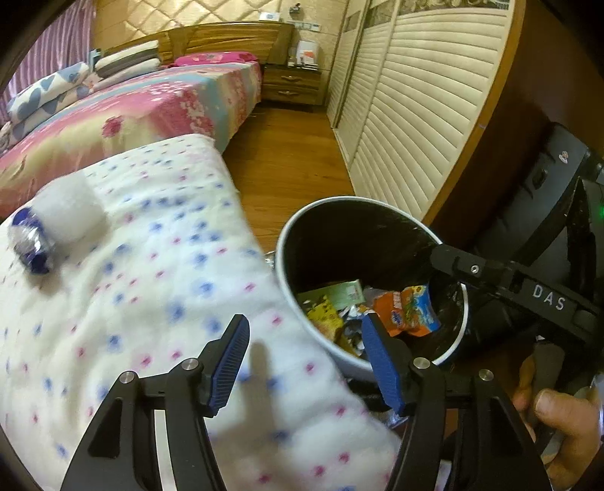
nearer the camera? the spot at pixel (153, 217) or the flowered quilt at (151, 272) The flowered quilt at (151, 272).
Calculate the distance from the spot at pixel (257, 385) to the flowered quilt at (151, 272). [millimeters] 110 mm.
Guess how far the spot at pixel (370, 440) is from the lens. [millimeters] 112 mm.
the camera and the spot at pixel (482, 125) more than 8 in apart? Yes.
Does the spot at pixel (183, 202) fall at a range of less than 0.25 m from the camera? Yes.
